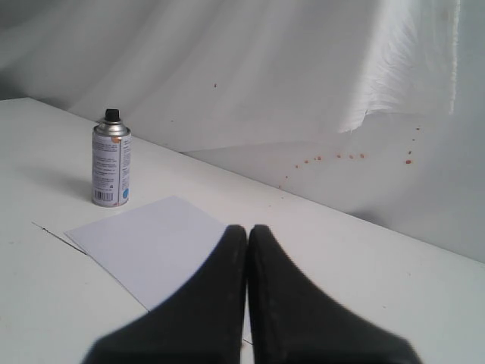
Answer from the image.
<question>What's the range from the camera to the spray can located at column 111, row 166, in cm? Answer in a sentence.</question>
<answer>From where the picture was taken, the spray can located at column 111, row 166 is about 59.9 cm away.</answer>
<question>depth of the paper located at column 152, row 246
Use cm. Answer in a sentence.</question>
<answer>The paper located at column 152, row 246 lies at roughly 55.2 cm from the camera.</answer>
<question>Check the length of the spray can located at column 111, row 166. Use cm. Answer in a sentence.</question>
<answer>Measured end to end, the spray can located at column 111, row 166 is approximately 16.6 cm.</answer>
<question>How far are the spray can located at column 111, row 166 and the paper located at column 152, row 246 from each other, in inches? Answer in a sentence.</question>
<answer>The vector from the spray can located at column 111, row 166 to the paper located at column 152, row 246 has a length of 5.8 in.</answer>
